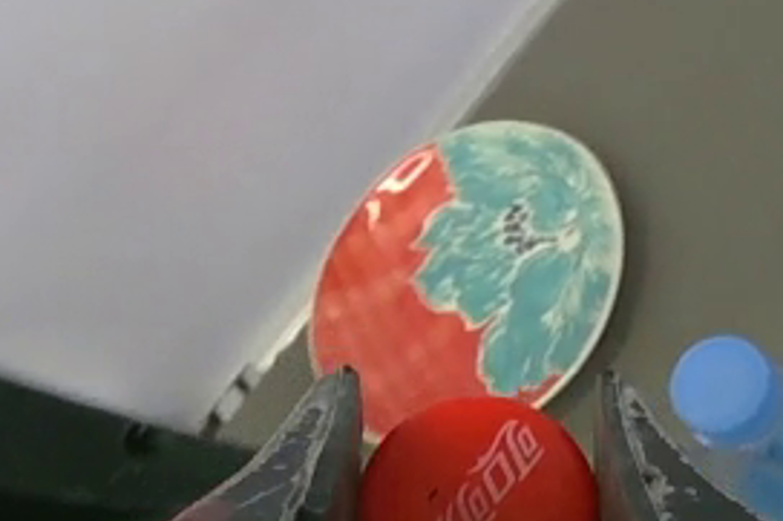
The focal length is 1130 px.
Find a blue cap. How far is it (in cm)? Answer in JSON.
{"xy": [721, 381], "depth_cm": 35.1}
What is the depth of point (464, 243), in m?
0.711
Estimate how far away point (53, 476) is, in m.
0.193
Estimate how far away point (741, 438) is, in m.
0.352
